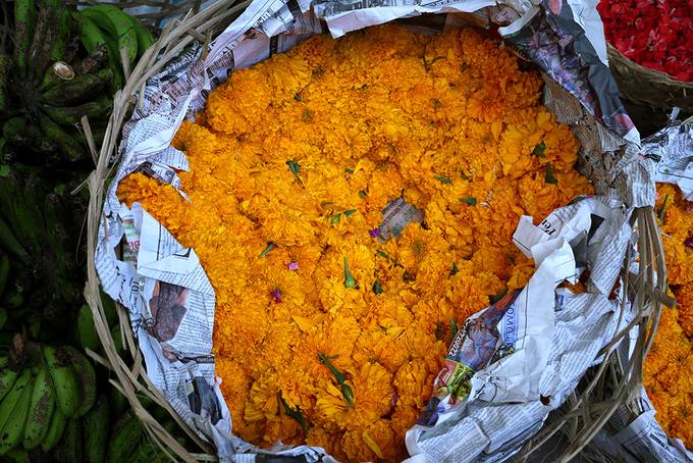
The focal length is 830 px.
If I drew a straight line from the point at (244, 134) to the point at (393, 254), how long would it be? I need it in feet. Number only.
Answer:
1
What's the camera's distance to the green banana located at (40, 410)? I need it in feet. Number only.
Answer:
4
How far is the green banana located at (40, 410) located from the point at (227, 283)? I need it in feet. Number only.
Answer:
1
